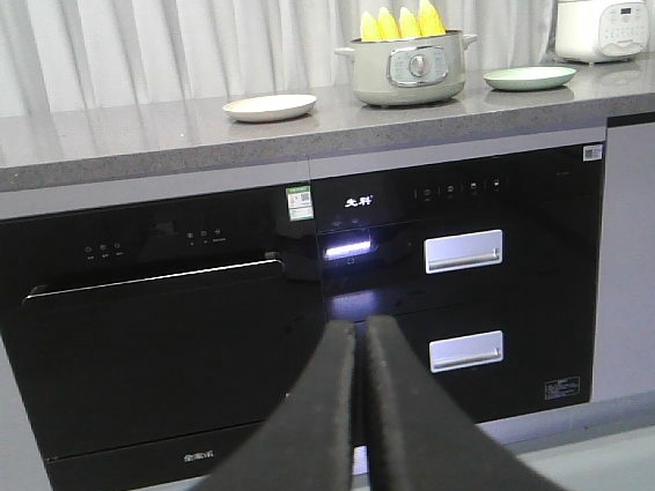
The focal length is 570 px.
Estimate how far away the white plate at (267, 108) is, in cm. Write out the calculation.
Actual size ≈ 17.6 cm
Opposite edges: (226, 112), (314, 104)
Size in the image = √((314 − 226)² + (112 − 104)²) = 88 px
Depth = focal length × actual size / size in the image = 570 × 17.6 / 88 = 114.0 cm
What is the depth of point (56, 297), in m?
1.046
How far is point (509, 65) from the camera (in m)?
1.696
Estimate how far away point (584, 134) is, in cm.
112.2
